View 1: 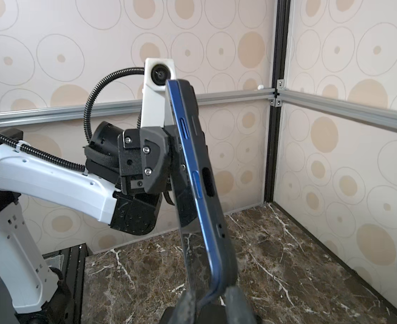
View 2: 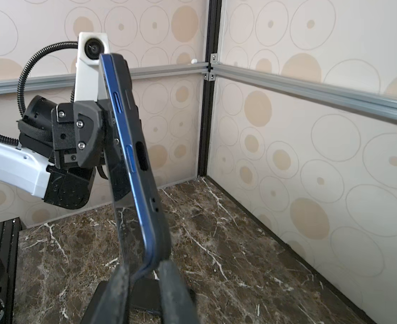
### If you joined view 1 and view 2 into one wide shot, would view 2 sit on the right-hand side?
yes

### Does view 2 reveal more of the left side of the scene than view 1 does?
no

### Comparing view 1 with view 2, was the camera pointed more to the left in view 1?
yes

